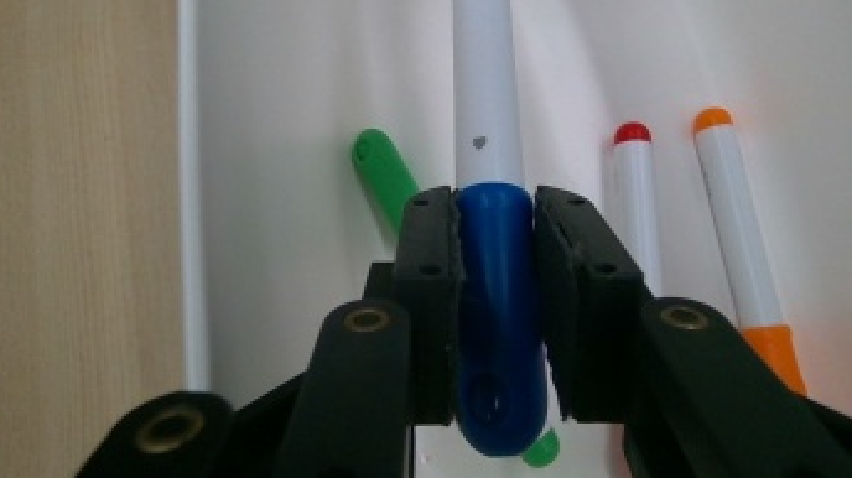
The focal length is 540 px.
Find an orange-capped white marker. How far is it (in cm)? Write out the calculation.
Position in the image: (739, 231)
Endpoints: (723, 259), (764, 248)
Apparent size = √((764 - 723)² + (259 - 248)²) = 42 px
True size ≈ 1.5 cm
Depth = focal length · true size / apparent size = 540 · 1.5 / 42 = 19.3 cm
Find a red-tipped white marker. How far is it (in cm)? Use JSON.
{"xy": [637, 204], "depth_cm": 20.7}
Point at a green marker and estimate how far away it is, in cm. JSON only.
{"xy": [385, 179], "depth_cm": 20.1}
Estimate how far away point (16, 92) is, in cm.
22.3
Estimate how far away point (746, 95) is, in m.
0.220
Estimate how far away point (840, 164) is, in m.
0.186
